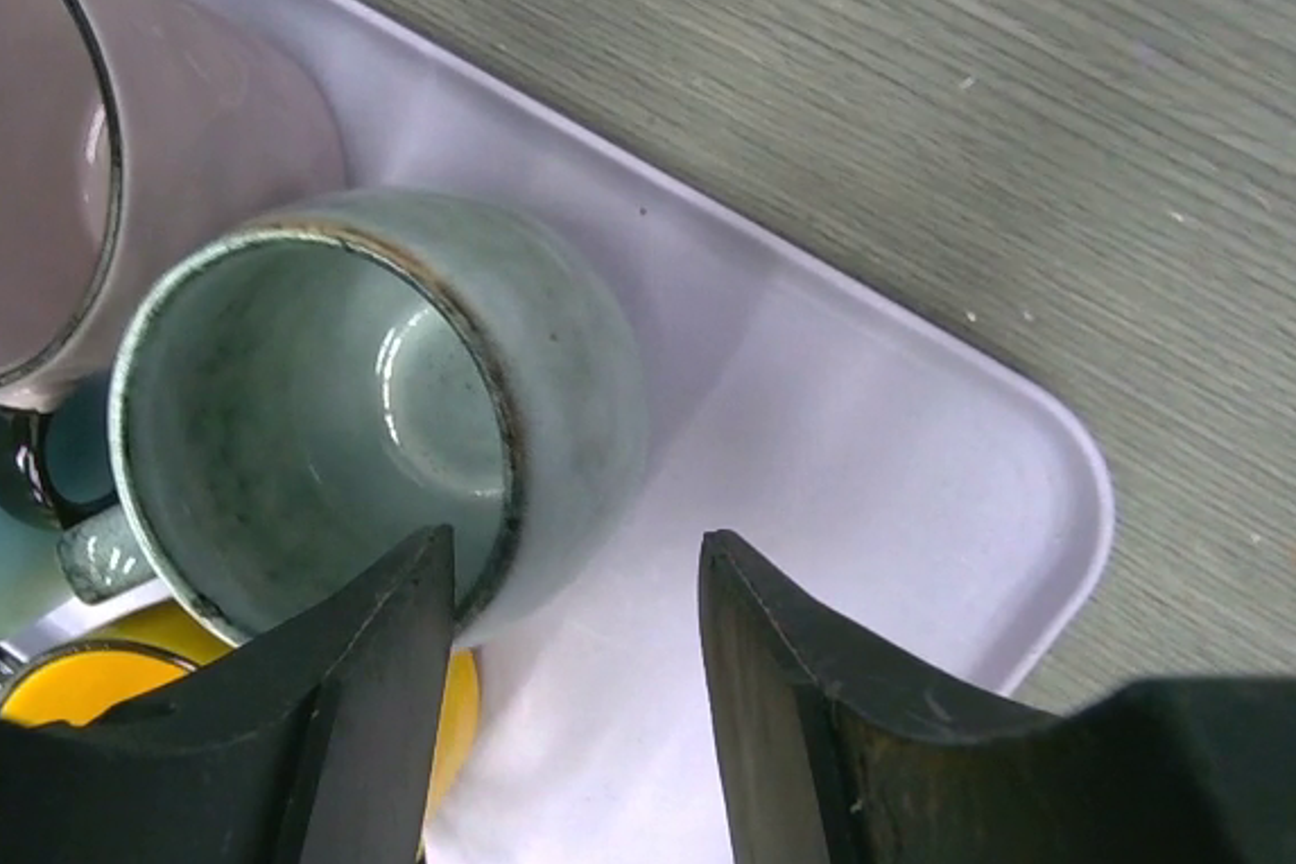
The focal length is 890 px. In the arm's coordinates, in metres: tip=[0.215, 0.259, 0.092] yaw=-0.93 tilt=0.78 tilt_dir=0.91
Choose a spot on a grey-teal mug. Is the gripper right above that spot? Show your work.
Grey-teal mug: at (369, 367)
Where the gripper would land: (591, 530)
Gap right in the image ≈ -0.067 m
Gap up in the image ≈ 0.027 m
Image right, in the arm's axes = (cos(yaw), sin(yaw)) = (cos(-0.93), sin(-0.93)) = (0.598, -0.802)
Image up, in the arm's axes = (-sin(yaw), cos(yaw)) = (0.802, 0.598)
Move = gap right × image right + gap up × image up = -0.067 × (0.598, -0.802) + 0.027 × (0.802, 0.598) = (-0.018, 0.070) m
Target = tip + move = (0.215, 0.259) + (-0.018, 0.070) = (0.197, 0.329) m
Distance to move = √((-0.018)² + 0.070²) = 0.072 m
Lined up (within 0.02 m)? 0.072 ≥ 0.02, so no
